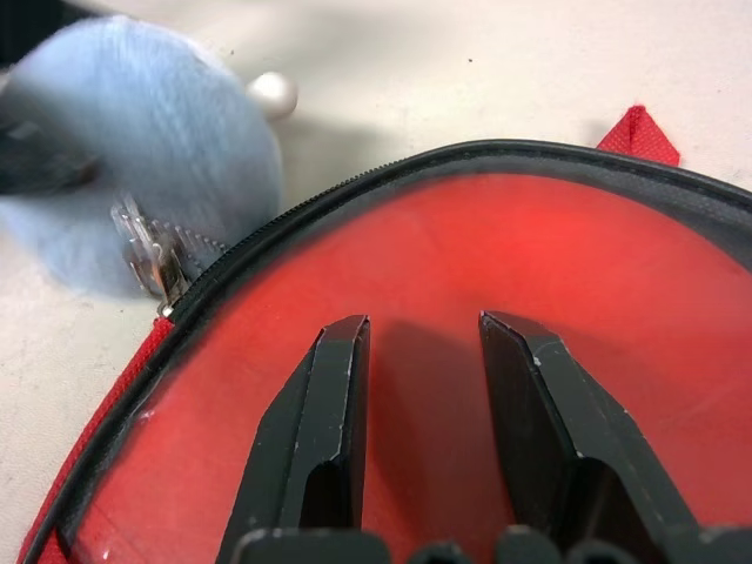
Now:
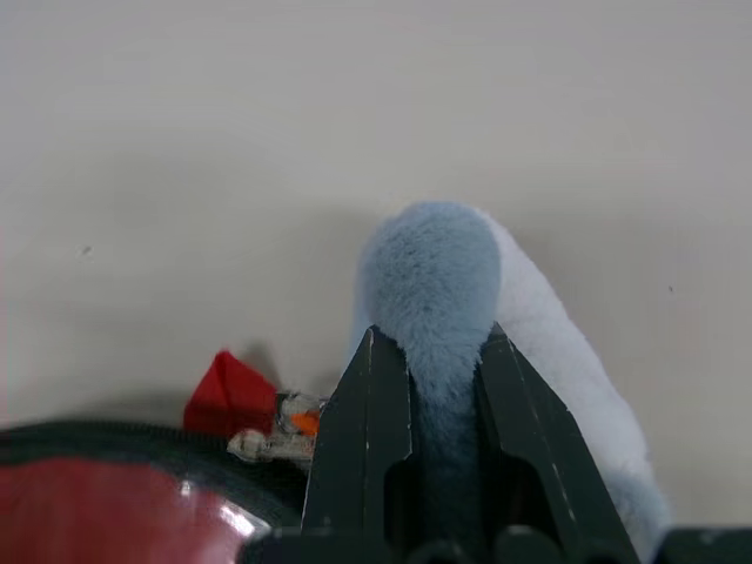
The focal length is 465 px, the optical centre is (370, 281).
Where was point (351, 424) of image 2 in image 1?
on the gripper
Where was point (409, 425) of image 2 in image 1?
on the gripper
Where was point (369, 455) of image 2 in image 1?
on the gripper
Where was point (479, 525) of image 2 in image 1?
on the gripper
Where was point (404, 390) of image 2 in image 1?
on the gripper
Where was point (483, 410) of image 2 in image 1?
on the gripper
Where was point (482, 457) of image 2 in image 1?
on the gripper
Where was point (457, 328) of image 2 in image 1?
out of view
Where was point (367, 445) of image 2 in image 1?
on the gripper
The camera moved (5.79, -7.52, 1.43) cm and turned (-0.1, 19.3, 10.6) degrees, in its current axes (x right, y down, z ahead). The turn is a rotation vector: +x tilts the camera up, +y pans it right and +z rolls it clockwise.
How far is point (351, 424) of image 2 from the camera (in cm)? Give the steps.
In image 1: it moves with the camera, so can't triangulate
Depth by eye: about 6.6 cm
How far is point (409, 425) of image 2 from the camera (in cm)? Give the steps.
In image 1: it moves with the camera, so can't triangulate
Depth by eye: about 6.4 cm
